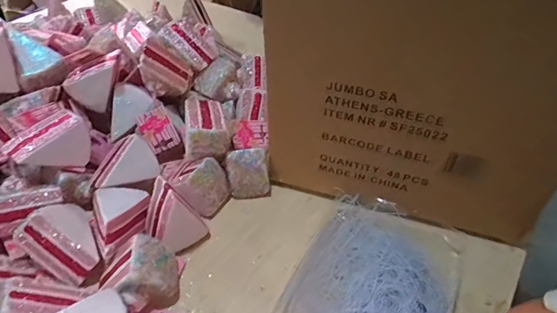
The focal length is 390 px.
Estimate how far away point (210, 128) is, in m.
0.499
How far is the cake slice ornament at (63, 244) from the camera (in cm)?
44.5
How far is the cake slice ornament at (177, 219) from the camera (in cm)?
45.3
